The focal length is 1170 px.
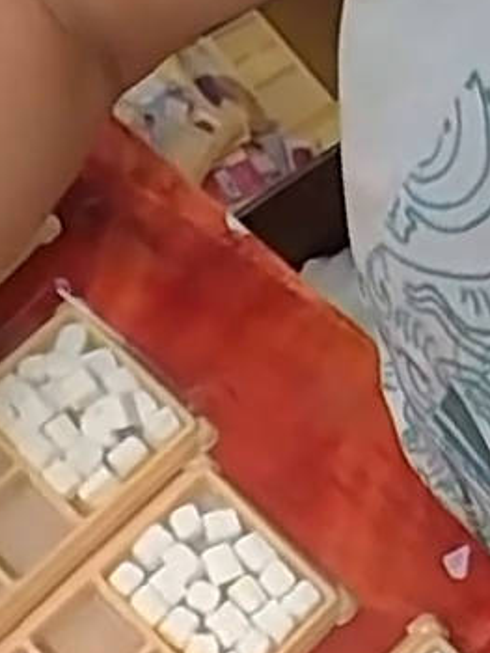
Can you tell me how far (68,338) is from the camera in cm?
44.4

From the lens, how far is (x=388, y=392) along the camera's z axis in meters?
0.458

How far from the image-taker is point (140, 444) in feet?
1.418

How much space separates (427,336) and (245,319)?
13.4 centimetres

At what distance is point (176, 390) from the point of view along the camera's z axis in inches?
17.51

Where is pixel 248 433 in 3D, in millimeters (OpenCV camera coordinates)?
(1, 41, 449)

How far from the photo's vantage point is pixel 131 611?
0.408 m

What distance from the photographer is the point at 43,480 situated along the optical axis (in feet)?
1.379

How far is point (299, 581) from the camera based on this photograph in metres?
0.419

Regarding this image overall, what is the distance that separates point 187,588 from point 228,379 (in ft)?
0.282

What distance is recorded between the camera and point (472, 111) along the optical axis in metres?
0.297

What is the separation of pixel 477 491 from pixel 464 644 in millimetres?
76

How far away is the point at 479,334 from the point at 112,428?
15.9 cm

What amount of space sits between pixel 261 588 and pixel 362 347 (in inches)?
4.25

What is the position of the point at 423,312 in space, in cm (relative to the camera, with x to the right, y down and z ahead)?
(5.0, -0.3, 34.2)

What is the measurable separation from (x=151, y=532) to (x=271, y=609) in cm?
5.0

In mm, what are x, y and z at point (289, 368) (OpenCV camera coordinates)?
(17, 17, 464)

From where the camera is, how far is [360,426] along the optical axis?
0.456 metres
